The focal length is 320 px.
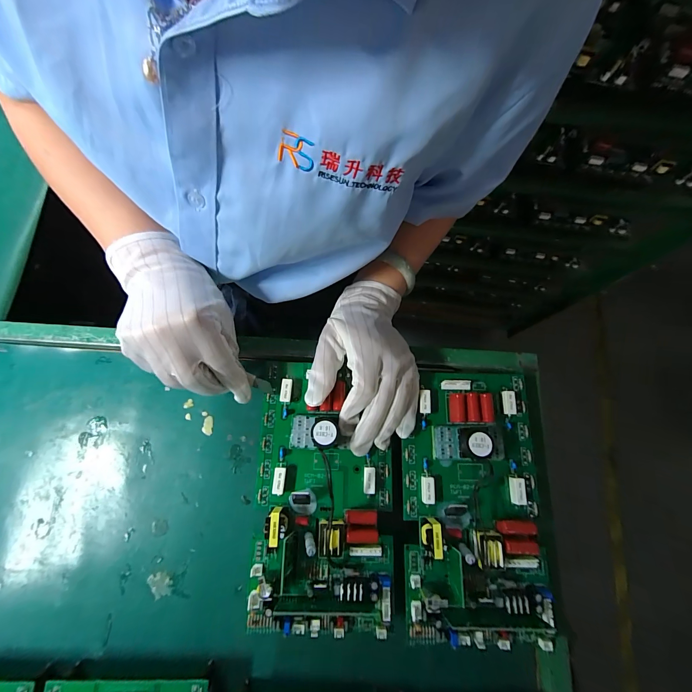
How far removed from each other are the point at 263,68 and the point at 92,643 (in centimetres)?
45.9

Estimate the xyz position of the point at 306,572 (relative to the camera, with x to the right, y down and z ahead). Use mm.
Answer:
(-34, 197, 274)

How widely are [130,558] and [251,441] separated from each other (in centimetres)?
14.8

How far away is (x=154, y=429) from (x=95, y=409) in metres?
0.066

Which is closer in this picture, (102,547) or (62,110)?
(62,110)

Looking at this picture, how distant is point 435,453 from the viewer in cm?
29.8

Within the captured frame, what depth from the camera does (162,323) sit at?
235 millimetres

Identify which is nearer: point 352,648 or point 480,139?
point 480,139

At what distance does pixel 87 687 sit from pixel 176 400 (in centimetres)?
23.0

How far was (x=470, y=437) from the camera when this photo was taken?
0.277 metres

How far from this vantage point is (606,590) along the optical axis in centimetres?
112.0

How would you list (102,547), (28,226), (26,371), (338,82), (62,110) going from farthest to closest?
(28,226) > (26,371) > (102,547) > (62,110) > (338,82)

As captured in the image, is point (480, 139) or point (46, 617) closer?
point (480, 139)

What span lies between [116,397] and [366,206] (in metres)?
0.319

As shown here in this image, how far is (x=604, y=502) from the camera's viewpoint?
45.70 inches

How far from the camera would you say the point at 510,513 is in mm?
288

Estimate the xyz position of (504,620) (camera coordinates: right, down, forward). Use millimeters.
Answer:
(130, 225, 258)

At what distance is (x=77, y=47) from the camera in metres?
0.184

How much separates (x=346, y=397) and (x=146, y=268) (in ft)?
0.657

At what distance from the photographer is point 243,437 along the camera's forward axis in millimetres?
328

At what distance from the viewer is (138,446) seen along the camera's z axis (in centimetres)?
32.2

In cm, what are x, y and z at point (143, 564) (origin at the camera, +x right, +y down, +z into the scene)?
(-18.9, 20.4, 29.5)

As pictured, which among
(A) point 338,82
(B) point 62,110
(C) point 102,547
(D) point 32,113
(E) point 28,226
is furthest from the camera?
(E) point 28,226
